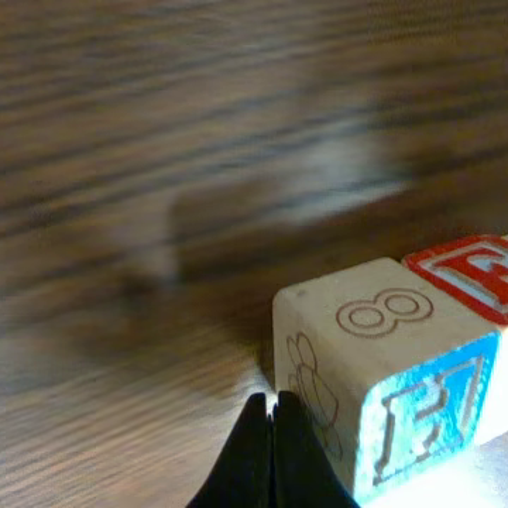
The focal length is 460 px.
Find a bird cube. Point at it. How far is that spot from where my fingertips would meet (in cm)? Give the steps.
Where the fingertips would meet: at (273, 416), depth ≈ 9.5 cm
Bird cube: at (384, 350), depth ≈ 7.5 cm
Ahead = object depth - fingertip depth = 7.5 - 9.5 = -2.0 cm
Right of the fingertips ≈ 1.8 cm
Down from the fingertips ≈ -1.8 cm
Distance = √(ahead² + right² + down²) = √((-2.0)² + 1.8² + (-1.8)²) = 3.2 cm
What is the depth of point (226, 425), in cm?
10.4
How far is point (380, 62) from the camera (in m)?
0.085
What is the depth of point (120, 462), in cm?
9.4
